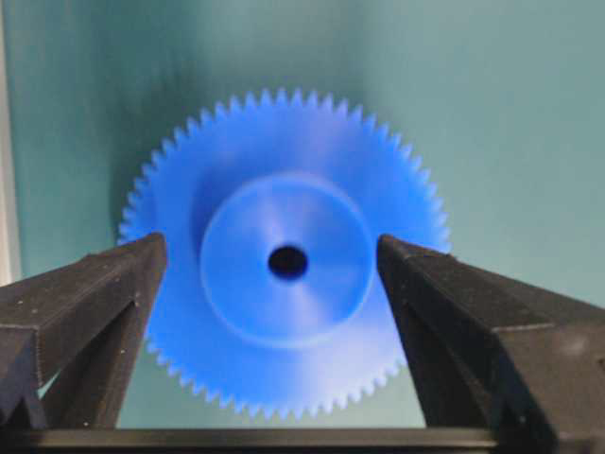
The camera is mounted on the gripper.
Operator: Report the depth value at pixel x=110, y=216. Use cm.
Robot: 18.4 cm or so.
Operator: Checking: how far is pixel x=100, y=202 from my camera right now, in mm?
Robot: Looks like 184 mm.
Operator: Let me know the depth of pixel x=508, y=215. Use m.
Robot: Somewhere near 0.192 m.
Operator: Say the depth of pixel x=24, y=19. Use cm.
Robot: Maybe 18.6 cm.
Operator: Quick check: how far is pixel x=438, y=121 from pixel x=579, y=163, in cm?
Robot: Approximately 4.8 cm.
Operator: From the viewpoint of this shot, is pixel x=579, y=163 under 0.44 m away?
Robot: Yep
